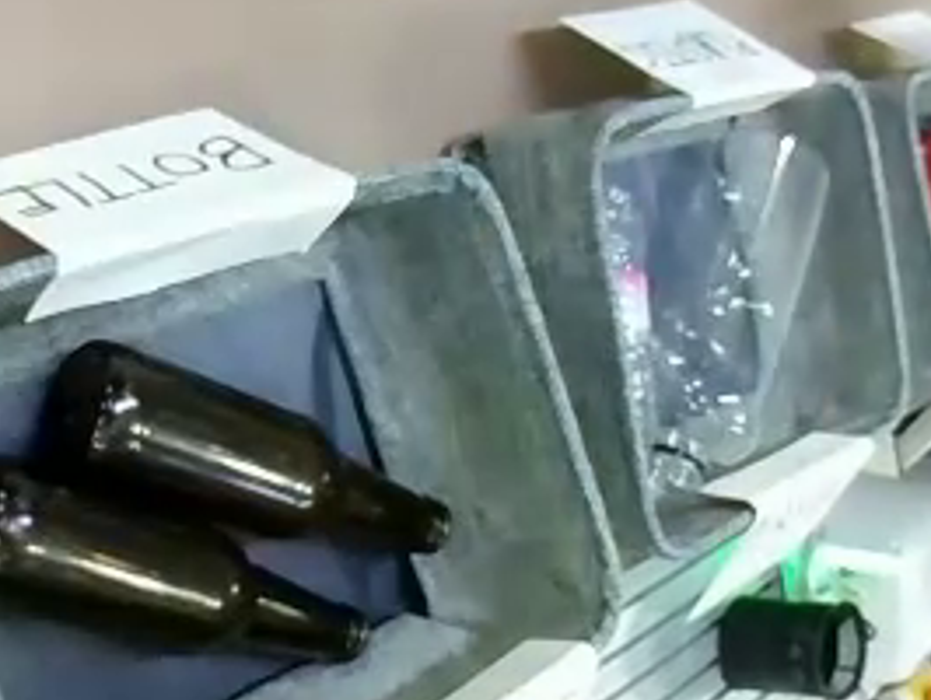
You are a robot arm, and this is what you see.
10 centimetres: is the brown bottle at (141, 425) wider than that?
Nope
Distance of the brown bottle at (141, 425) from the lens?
Estimated at 483 millimetres.
